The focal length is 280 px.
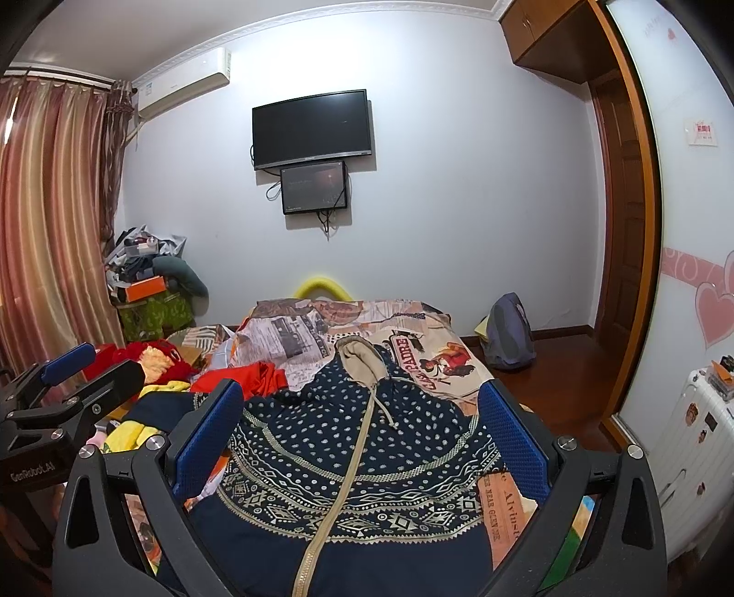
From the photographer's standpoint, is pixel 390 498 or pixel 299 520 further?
pixel 390 498

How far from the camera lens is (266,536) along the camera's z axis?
0.23 meters

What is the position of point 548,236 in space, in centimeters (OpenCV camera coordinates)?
(127.7, -45.7, 155.7)

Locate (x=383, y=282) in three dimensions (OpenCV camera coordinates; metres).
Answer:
(0.154, -0.139, 1.732)

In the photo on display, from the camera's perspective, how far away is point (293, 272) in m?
1.74

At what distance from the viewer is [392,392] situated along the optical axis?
0.55 meters

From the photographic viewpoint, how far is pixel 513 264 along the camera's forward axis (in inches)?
64.48

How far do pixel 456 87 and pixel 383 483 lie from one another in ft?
6.42

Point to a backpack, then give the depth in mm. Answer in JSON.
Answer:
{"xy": [509, 335], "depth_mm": 1492}

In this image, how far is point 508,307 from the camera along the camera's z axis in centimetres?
155.3

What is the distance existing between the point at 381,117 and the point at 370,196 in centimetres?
50.2

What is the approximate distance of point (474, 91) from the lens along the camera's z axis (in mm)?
1299

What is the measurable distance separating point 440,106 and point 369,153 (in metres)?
0.56

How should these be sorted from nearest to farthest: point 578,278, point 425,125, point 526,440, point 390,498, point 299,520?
point 526,440, point 299,520, point 390,498, point 425,125, point 578,278

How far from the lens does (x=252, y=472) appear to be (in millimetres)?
368

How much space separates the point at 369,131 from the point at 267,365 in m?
1.36

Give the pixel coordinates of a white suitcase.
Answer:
(692, 450)

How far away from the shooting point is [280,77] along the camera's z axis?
133.6 centimetres

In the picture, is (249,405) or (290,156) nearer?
(249,405)
